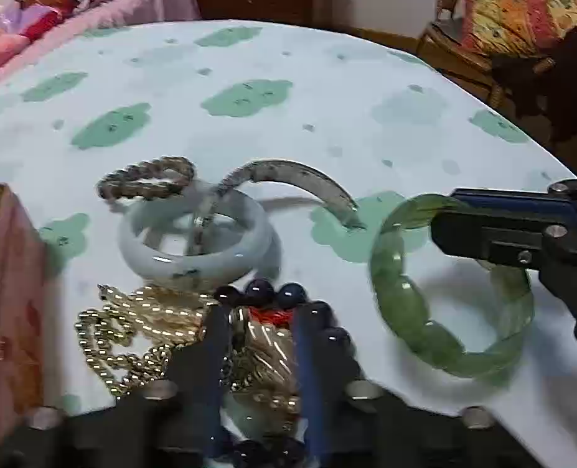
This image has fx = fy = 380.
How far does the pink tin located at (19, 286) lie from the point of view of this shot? Around 0.143 m.
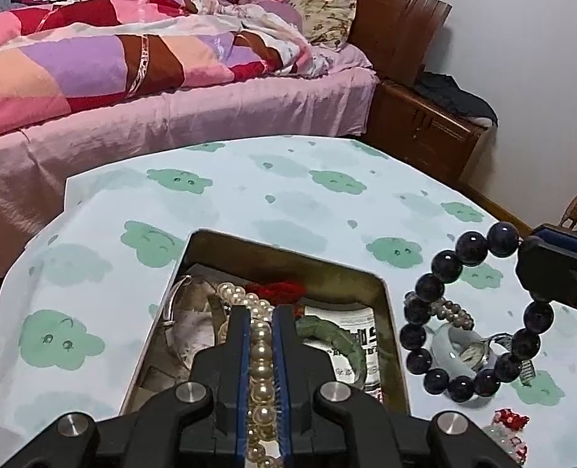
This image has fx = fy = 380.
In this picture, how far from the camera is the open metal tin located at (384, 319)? Around 0.263 m.
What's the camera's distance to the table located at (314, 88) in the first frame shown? Around 0.286 m.
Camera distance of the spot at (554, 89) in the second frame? Around 1.440 m.
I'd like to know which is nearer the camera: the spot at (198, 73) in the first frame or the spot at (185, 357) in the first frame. The spot at (185, 357) in the first frame.
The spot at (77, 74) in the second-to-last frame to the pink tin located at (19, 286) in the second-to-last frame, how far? Around 0.264 m.
